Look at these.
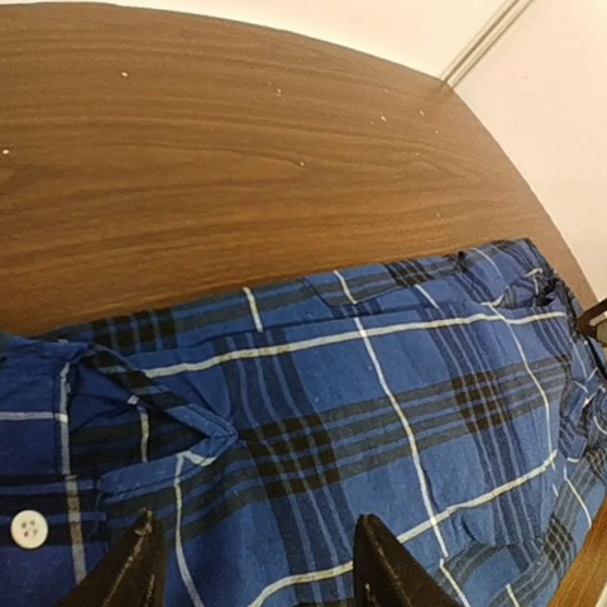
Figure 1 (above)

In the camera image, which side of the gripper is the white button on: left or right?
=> left
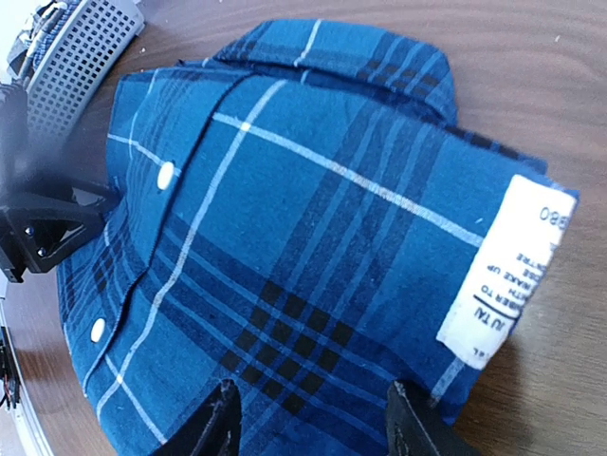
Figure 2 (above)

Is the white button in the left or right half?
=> left
